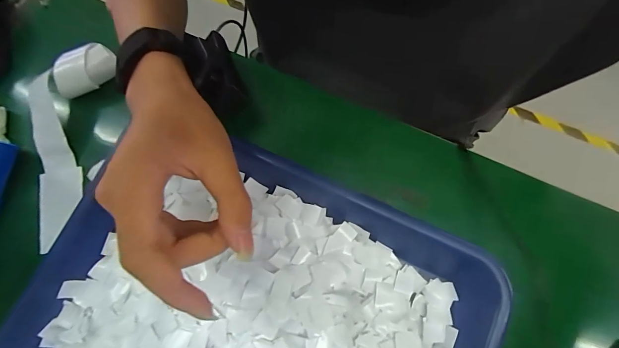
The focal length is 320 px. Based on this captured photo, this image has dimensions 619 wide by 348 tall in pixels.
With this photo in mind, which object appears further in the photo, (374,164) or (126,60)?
(374,164)

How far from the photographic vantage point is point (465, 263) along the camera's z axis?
0.864ft

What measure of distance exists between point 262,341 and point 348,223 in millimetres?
113

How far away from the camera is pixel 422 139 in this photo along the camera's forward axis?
0.315 meters

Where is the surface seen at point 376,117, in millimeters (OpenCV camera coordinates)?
(68, -58, 326)

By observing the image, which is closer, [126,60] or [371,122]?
[126,60]

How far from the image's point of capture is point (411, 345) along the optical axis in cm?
24.3

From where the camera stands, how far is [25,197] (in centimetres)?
32.3

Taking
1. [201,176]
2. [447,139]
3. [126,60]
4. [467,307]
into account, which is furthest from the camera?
[447,139]

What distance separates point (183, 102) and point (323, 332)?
19.4cm

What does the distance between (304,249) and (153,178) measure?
0.470 feet

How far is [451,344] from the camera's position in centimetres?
24.3

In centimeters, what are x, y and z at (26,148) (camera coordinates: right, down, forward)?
(-27.7, -2.5, 31.0)

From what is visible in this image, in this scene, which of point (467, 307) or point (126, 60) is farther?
point (467, 307)

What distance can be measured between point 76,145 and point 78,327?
16.6 centimetres

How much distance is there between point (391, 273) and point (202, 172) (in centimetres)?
17.2

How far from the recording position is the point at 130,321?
0.843ft

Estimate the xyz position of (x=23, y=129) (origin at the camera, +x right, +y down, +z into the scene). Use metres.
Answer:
(-0.293, -0.046, 0.324)

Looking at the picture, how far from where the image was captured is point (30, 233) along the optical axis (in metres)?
0.343

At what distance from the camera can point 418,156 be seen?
31.7cm

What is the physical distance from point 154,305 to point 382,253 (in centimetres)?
19.1

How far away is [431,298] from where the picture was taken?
0.257 meters

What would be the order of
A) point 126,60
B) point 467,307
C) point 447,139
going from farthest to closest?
point 447,139
point 467,307
point 126,60
